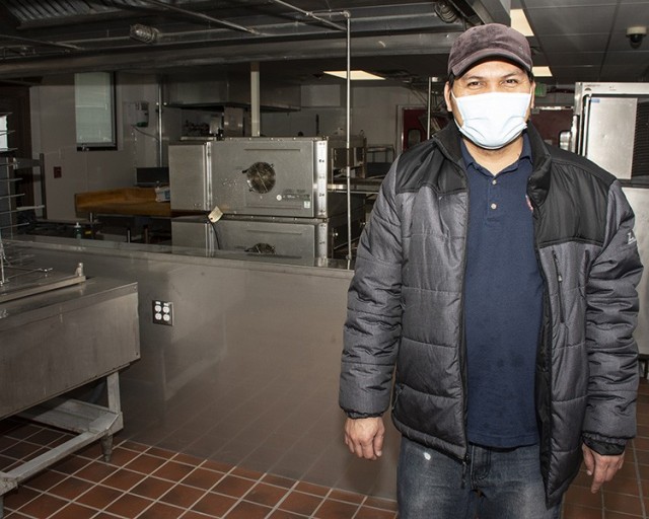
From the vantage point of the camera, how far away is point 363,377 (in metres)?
1.49

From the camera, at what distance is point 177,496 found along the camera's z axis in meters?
2.63

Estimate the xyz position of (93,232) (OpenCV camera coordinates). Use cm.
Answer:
(-142, -17, 421)

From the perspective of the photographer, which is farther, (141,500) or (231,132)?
(231,132)

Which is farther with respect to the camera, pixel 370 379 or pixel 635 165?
pixel 635 165

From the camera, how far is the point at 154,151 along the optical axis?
7652 millimetres

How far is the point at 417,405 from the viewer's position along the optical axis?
4.80 ft

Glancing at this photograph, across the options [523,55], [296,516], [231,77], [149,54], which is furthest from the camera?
[231,77]

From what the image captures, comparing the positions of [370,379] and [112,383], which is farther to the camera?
[112,383]

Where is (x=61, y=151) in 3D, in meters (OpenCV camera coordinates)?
(-2.44, -1.00, 6.33)

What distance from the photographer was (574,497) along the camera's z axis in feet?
8.58

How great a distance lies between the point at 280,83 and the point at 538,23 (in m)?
3.90

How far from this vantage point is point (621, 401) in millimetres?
1403

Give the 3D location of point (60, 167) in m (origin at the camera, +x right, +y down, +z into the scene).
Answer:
(-2.44, -0.85, 6.32)

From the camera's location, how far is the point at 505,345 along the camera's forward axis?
140 centimetres

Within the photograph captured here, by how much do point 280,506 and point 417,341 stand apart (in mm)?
1392

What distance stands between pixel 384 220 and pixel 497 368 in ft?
1.29

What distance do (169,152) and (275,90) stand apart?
5.09 metres

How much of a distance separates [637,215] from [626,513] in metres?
1.81

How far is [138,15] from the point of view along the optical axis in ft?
9.29

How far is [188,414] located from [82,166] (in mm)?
4358

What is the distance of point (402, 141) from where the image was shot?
9.51 metres

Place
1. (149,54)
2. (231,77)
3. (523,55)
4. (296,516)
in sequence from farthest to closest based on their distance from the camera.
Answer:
(231,77) > (149,54) > (296,516) > (523,55)
